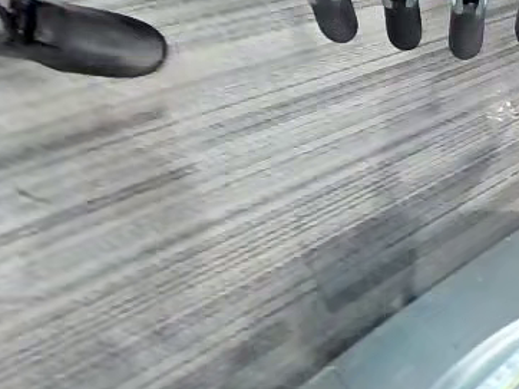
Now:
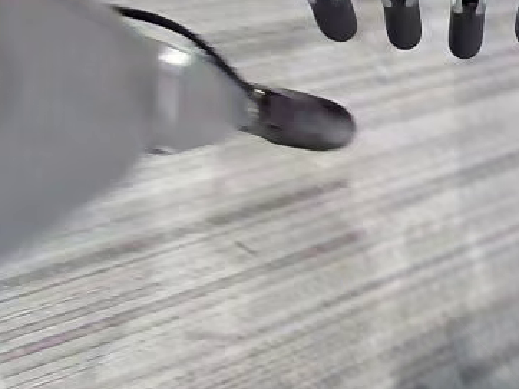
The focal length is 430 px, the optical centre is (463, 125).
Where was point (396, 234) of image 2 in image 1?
[234, 166]
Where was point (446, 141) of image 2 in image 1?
[286, 60]
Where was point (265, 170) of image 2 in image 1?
[47, 102]
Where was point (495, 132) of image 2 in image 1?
[344, 49]
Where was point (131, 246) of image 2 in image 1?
out of view
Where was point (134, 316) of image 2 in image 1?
out of view
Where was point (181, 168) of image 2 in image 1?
out of view
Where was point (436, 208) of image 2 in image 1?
[281, 134]
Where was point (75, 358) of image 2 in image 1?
out of view
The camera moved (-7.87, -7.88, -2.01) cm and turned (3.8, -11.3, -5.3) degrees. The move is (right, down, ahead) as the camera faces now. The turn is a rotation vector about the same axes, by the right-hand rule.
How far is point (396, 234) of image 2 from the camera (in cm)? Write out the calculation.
Match in image 1: (234, 166)
Lens distortion: small
Without the rotation = (234, 166) rotated by (-3.8, 11.3, 5.3) degrees = (329, 175)
Shift in x = 329 − 396 = -67 px
Pixels from centre = 329 − 463 = -134 px
Depth = (focal length × move right − pixels from centre × move ahead) ÷ shift = (430 × (-7.87) − (-134) × (-2.01)) ÷ (-67) = (-3384.1 − 269.34) ÷ (-67) = -3653.44 ÷ (-67) = 54.5 cm
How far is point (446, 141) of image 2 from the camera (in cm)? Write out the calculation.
Match in image 1: (286, 60)
Lens distortion: small
Without the rotation = (286, 60) rotated by (-3.8, 11.3, 5.3) degrees = (385, 81)
Shift in x = 385 − 446 = -61 px
Pixels from centre = 385 − 463 = -78 px
Depth = (focal length × move right − pixels from centre × move ahead) ÷ shift = (430 × (-7.87) − (-78) × (-2.01)) ÷ (-61) = (-3384.1 − 156.78) ÷ (-61) = -3540.88 ÷ (-61) = 58.0 cm
